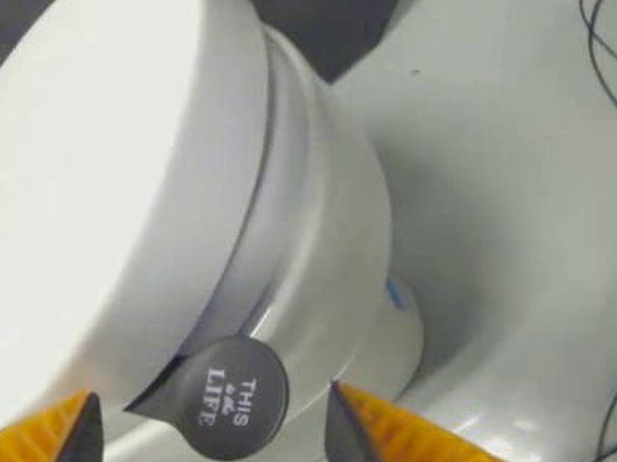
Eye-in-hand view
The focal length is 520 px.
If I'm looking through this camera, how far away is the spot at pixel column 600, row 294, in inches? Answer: approx. 18.4 inches
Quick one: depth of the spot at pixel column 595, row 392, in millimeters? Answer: approx. 428 millimeters
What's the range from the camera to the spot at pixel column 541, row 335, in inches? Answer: approx. 19.0 inches
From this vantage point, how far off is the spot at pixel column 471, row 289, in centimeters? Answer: approx. 54.3 centimeters
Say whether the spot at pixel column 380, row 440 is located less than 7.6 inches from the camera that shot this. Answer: yes
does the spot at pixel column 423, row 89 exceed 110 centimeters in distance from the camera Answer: no
